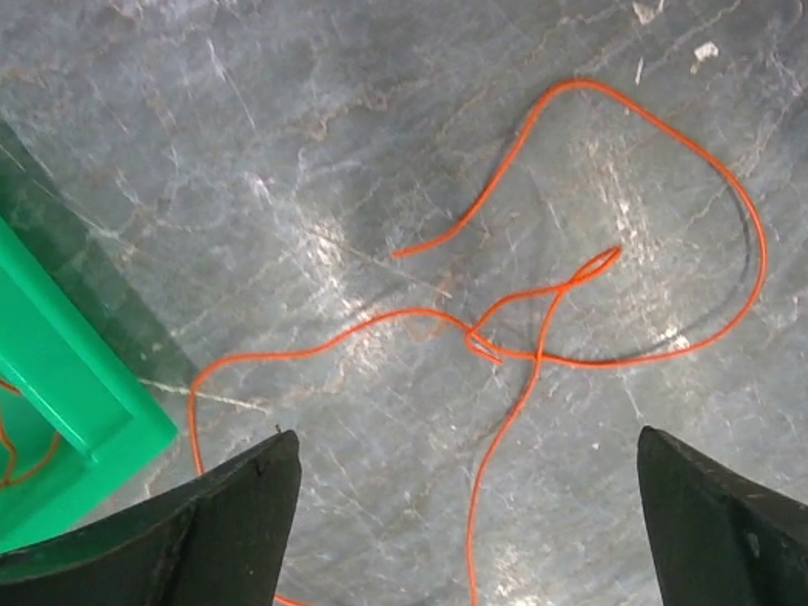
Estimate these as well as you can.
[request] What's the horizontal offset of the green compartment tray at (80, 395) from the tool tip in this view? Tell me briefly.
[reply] 12.9 centimeters to the left or so.
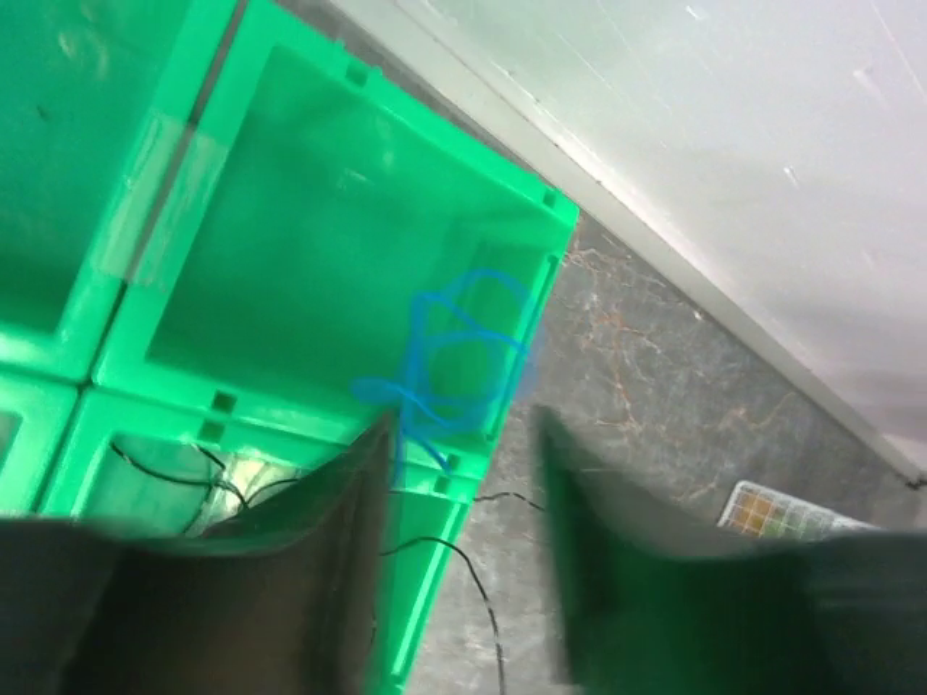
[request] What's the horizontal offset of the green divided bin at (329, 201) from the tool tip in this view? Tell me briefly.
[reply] 6.2 centimeters to the left or so.
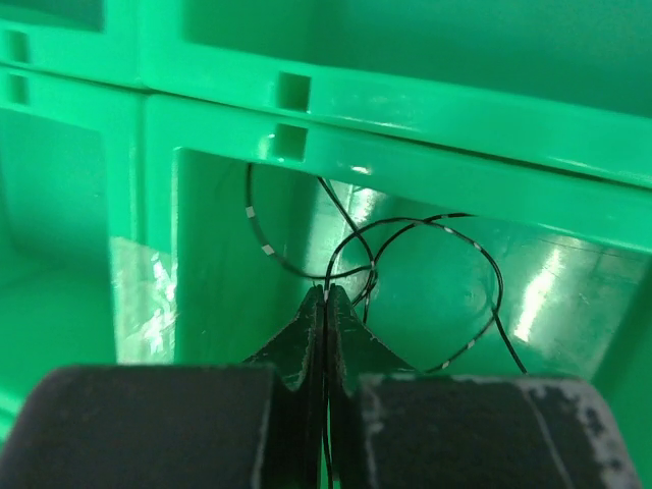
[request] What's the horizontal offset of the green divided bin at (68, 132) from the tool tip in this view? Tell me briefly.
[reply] 12.4 centimeters to the left or so.
